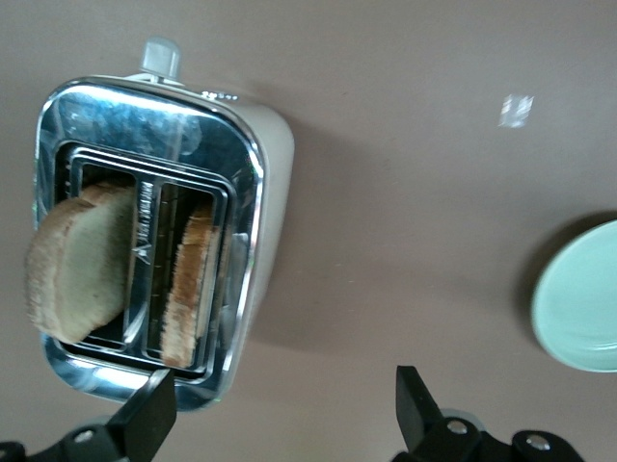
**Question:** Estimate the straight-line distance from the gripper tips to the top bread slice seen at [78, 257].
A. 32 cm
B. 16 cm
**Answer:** B

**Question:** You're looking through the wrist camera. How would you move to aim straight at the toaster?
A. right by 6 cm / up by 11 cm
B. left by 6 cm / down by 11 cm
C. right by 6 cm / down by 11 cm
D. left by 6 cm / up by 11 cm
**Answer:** D

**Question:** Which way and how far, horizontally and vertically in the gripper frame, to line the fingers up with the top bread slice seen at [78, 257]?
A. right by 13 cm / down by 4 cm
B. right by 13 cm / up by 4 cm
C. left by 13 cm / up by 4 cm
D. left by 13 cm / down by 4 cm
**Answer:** C

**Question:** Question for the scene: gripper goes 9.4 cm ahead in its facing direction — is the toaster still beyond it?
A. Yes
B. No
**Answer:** B

